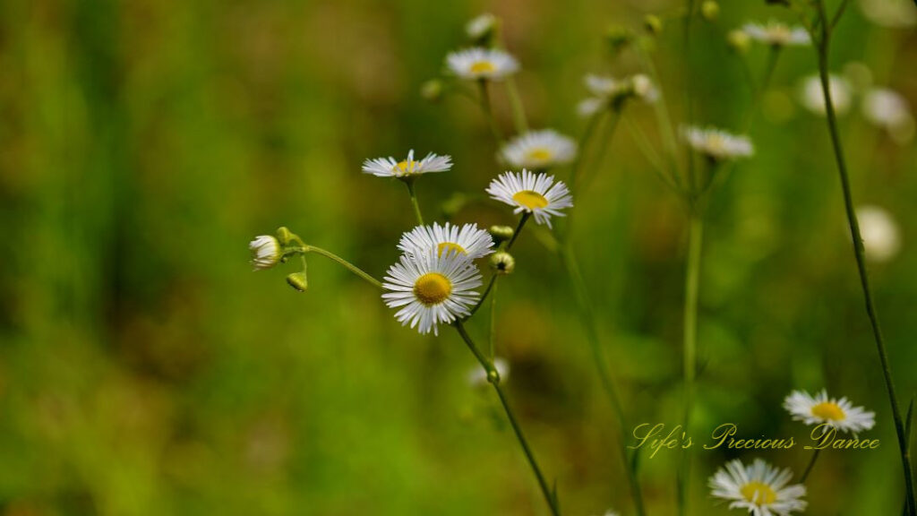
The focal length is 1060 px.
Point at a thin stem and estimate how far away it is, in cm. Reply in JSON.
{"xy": [511, 417], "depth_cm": 16.5}
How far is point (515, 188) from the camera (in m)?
0.180
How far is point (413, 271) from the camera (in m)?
0.173
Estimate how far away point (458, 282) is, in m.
0.170
